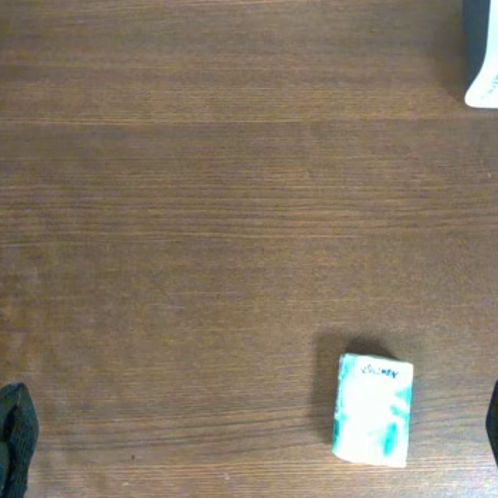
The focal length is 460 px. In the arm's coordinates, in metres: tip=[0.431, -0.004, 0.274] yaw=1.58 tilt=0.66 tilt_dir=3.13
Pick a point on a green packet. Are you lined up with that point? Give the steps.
Green packet: at (375, 378)
Where the gripper would land, going straight down: (258, 357)
Error right in the image ≈ 0.087 m
Error up in the image ≈ -0.014 m
Image right, in the arm's axes = (cos(yaw), sin(yaw)) = (cos(1.58), sin(1.58)) = (-0.009, 1.000)
Image up, in the arm's axes = (-sin(yaw), cos(yaw)) = (-1.000, -0.009)
Move = error right × image right + error up × image up = 0.087 × (-0.009, 1.000) + (-0.014) × (-1.000, -0.009) = (0.013, 0.087) m
Target = tip + move = (0.431, -0.004) + (0.013, 0.087) = (0.444, 0.083) m
Length of the move = √(0.013² + 0.087²) = 0.088 m
Lined up (within 0.02 m)? 0.088 ≥ 0.02, so no
